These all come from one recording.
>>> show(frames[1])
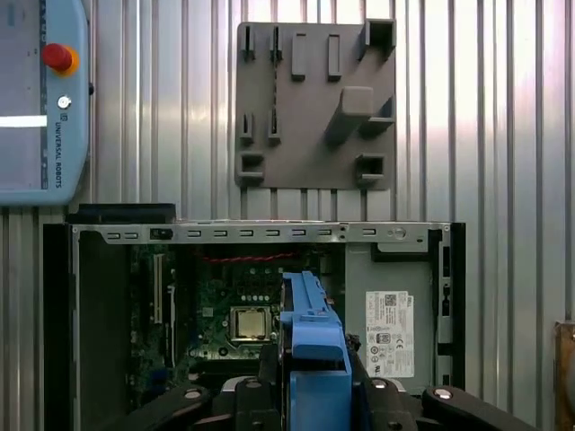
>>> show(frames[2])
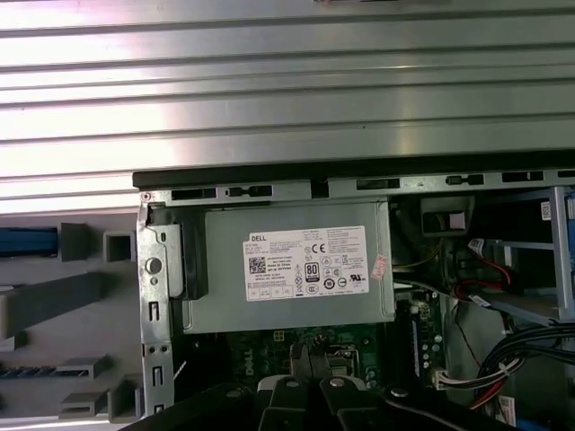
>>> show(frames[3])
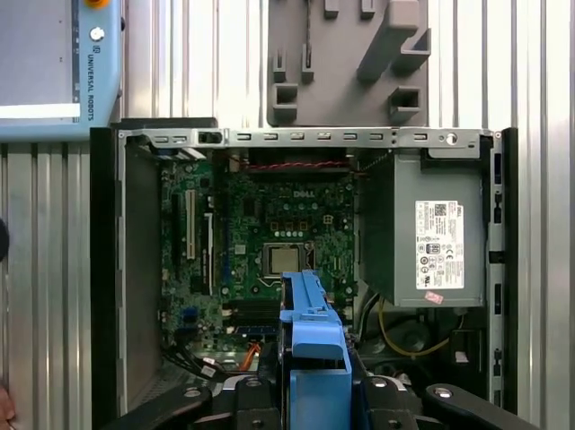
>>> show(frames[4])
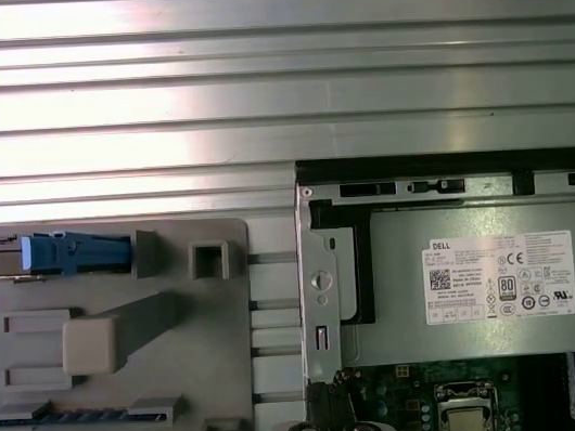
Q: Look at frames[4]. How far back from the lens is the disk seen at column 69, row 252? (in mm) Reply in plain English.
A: It's roughly 241 mm from the lens.
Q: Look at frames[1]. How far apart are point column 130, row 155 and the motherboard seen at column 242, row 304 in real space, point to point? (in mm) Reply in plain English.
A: Roughly 244 mm in a straight line.
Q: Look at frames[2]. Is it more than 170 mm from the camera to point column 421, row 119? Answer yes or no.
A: Yes.
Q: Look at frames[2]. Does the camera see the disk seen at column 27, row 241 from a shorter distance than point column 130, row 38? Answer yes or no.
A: Yes.
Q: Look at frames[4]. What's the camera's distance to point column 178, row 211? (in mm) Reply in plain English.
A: Around 373 mm.
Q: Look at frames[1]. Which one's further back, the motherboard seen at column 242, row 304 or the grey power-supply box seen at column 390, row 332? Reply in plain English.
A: The motherboard is further away.
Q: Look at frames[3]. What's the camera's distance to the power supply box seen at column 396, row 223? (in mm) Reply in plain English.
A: Depth: 311 mm.
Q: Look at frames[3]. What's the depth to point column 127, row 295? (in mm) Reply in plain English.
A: 307 mm, roughly.
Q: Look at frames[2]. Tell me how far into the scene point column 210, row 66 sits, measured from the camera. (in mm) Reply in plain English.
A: Point column 210, row 66 sits about 384 mm away.
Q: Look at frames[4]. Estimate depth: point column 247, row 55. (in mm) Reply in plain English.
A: I'd estimate 382 mm.
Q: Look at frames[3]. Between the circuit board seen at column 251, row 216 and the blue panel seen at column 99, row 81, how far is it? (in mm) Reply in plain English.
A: roughly 243 mm
